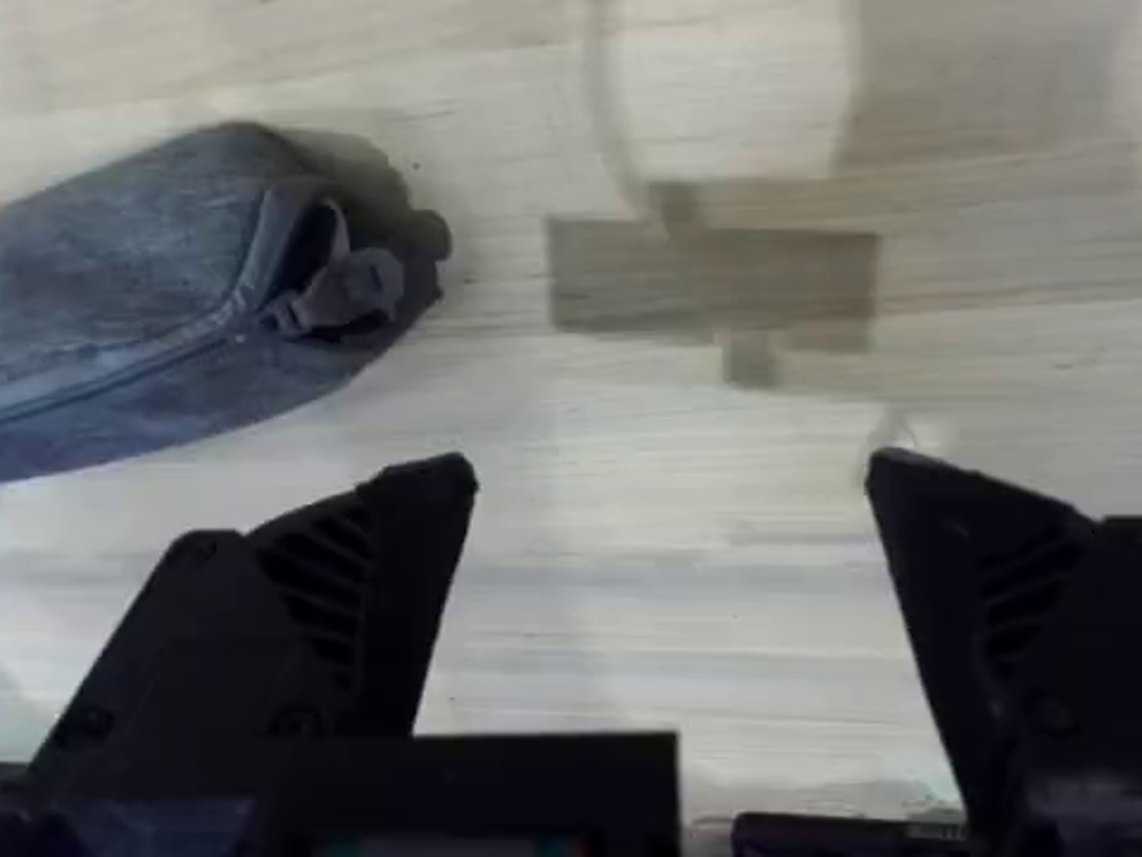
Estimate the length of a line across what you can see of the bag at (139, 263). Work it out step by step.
Actual size ≈ 9.2 cm
Edge pixels: (109, 165), (193, 438)
Size in pixels = √((193 - 109)² + (438 - 165)²) = 286 px
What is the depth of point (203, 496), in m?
0.363
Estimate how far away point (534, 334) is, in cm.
29.7
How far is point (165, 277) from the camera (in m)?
0.240
